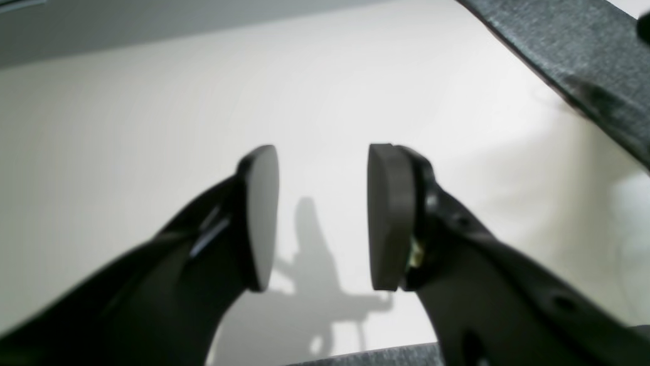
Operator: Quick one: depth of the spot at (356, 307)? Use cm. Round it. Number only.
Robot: 26
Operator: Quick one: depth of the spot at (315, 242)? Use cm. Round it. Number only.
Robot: 28
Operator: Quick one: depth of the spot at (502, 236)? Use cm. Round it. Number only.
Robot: 27
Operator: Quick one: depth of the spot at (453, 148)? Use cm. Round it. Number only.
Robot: 30
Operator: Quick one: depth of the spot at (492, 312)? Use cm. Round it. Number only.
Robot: 6
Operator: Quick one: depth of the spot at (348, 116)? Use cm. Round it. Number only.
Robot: 33
